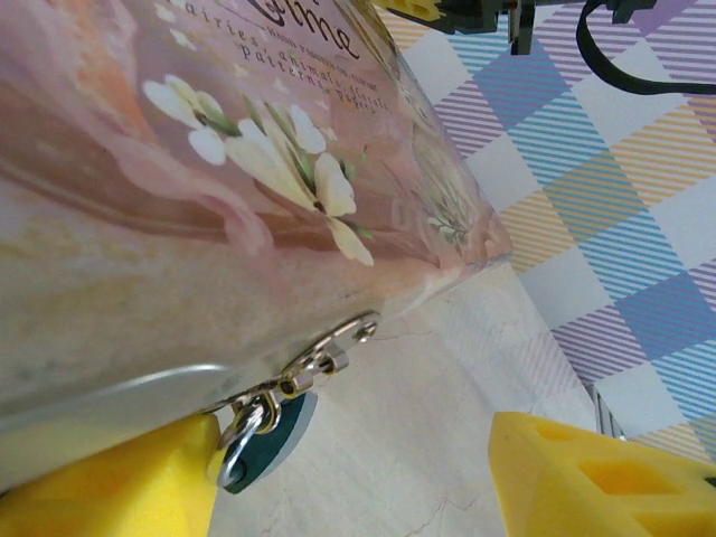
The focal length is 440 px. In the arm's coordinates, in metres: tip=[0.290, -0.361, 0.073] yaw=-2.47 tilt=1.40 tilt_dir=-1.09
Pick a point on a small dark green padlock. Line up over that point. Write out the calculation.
Small dark green padlock: at (263, 442)
Spot straight below the gripper: (205, 503)
Offset right in the picture ≈ -0.014 m (measured parallel to the ground, though from here the point appears right of the landing spot)
Offset up in the picture ≈ -0.003 m
Picture right, in the arm's axes = (cos(yaw), sin(yaw)) = (cos(-2.47), sin(-2.47)) = (-0.783, -0.622)
Picture up, in the arm's axes = (-sin(yaw), cos(yaw)) = (0.622, -0.783)
Move = offset right * picture right + offset up * picture up = -0.014 * (-0.783, -0.622) + (-0.003) * (0.622, -0.783) = (0.009, 0.011) m
Goal = tip + move = (0.290, -0.361) + (0.009, 0.011) = (0.299, -0.350) m
Distance to move = sqrt(0.009^2 + 0.011^2) = 0.014 m
Lined up before the move (within 0.02 m)? 0.014 < 0.02, so yes
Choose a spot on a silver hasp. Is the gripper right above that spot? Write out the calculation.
Silver hasp: at (336, 341)
Spot straight below the gripper: (205, 503)
Offset right in the picture ≈ -0.019 m (measured parallel to the ground, though from here the point appears right of the landing spot)
Offset up in the picture ≈ 0.007 m
Picture right, in the arm's axes = (cos(yaw), sin(yaw)) = (cos(-2.47), sin(-2.47)) = (-0.783, -0.622)
Picture up, in the arm's axes = (-sin(yaw), cos(yaw)) = (0.622, -0.783)
Move = offset right * picture right + offset up * picture up = -0.019 * (-0.783, -0.622) + 0.007 * (0.622, -0.783) = (0.019, 0.006) m
Goal = tip + move = (0.290, -0.361) + (0.019, 0.006) = (0.309, -0.355) m
Distance to move = sqrt(0.019^2 + 0.006^2) = 0.01992 m
Lined up (within 0.02 m)? 0.01992 < 0.02, so yes
